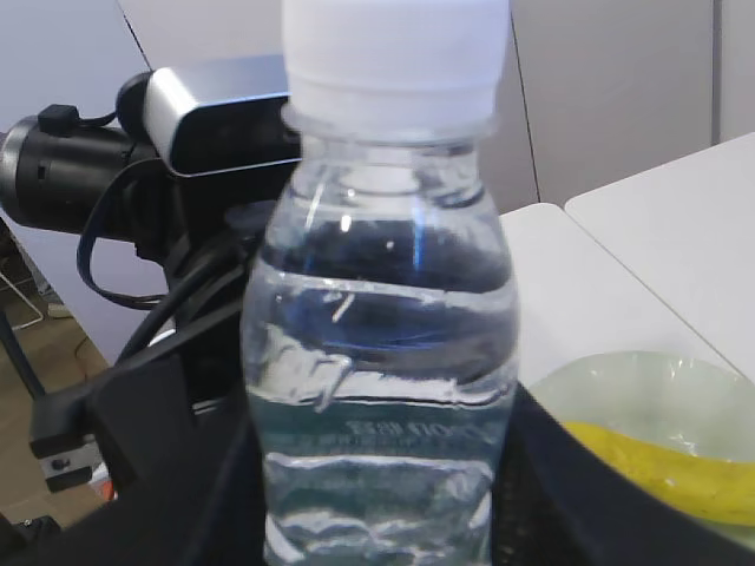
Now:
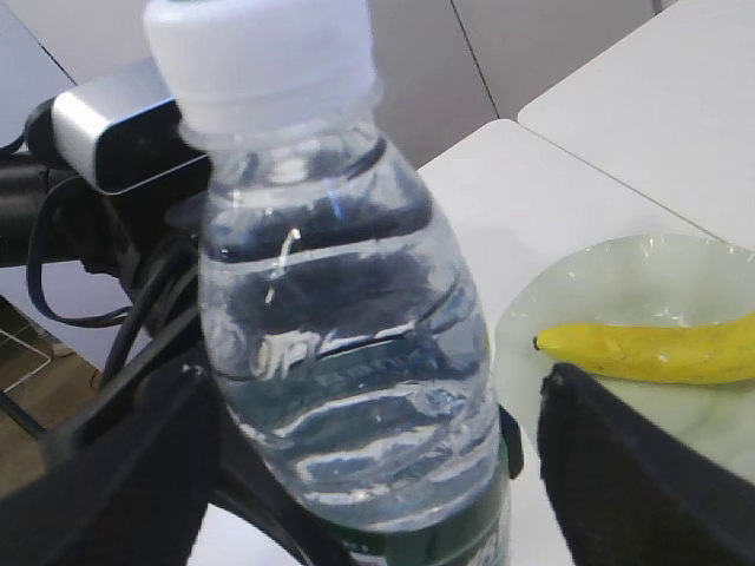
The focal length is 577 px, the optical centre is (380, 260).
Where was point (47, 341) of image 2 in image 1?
[45, 299]
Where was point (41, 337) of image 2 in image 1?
[41, 294]
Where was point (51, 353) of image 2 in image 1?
[45, 311]
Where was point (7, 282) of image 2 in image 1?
[33, 234]
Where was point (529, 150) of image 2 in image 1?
[571, 241]
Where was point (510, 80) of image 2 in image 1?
[560, 167]
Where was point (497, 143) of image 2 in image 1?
[541, 226]
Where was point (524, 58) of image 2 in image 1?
[579, 150]
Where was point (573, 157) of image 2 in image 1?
[615, 259]
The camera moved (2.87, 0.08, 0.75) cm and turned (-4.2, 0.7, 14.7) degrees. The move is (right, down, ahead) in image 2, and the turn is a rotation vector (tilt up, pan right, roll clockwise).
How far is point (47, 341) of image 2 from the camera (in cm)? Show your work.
In image 1: (45, 299)
Lens distortion: small
Without the rotation = (45, 299) rotated by (4.2, -0.7, -14.7) degrees = (54, 342)
Parallax in x = 54 − 47 = 7 px, too small to triangulate
Depth ≈ 256.5 cm
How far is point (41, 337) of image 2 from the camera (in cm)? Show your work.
In image 1: (41, 294)
Lens distortion: small
Without the rotation = (41, 294) rotated by (4.2, -0.7, -14.7) degrees = (48, 338)
Parallax in x = 48 − 41 = 7 px, too small to triangulate
Depth ≈ 262.3 cm
